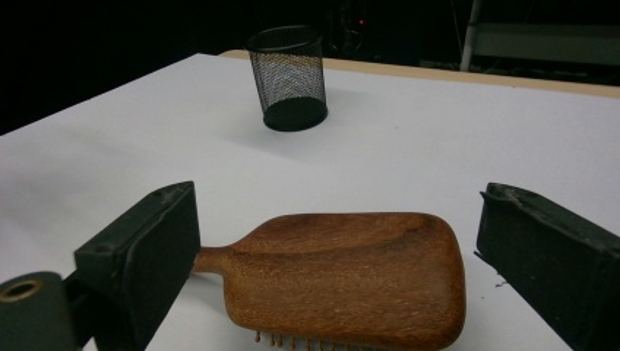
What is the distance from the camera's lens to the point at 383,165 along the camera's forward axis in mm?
305

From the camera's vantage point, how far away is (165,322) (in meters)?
0.204

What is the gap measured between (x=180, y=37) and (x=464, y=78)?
2.559 ft

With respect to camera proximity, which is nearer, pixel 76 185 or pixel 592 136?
pixel 592 136

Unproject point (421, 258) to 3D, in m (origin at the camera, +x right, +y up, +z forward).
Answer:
(0.056, -0.041, 0.157)

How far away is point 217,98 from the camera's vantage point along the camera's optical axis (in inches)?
18.94

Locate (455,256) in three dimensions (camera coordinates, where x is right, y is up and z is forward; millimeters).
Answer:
(73, -41, 158)

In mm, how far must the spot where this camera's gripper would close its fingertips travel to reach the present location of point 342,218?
87

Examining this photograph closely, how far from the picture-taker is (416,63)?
169.0 cm

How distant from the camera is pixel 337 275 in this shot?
0.527ft

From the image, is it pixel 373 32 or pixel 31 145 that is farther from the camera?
pixel 373 32

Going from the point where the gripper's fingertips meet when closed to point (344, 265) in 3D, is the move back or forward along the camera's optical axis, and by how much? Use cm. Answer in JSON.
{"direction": "forward", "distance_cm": 5.1}

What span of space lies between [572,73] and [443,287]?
2.115 metres

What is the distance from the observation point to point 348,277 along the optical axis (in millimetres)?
158

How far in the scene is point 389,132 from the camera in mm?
351

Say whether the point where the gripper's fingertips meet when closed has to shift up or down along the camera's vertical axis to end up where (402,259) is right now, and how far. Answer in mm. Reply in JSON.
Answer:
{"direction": "down", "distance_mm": 36}

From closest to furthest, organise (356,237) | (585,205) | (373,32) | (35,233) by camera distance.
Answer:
1. (356,237)
2. (585,205)
3. (35,233)
4. (373,32)

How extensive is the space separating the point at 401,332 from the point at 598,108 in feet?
1.195

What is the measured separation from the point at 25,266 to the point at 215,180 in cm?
16.5

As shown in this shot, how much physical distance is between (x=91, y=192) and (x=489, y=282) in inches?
14.43

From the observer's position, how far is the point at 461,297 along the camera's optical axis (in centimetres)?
14.3

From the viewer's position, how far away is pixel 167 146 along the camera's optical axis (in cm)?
38.4

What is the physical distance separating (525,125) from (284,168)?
0.841ft

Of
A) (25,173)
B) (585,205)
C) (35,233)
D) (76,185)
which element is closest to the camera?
(585,205)

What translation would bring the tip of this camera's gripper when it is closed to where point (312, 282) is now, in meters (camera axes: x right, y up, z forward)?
(-0.007, -0.048, 0.050)

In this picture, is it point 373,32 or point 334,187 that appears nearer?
point 334,187

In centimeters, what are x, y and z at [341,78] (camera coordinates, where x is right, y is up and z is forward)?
(4.9, 15.0, 49.1)
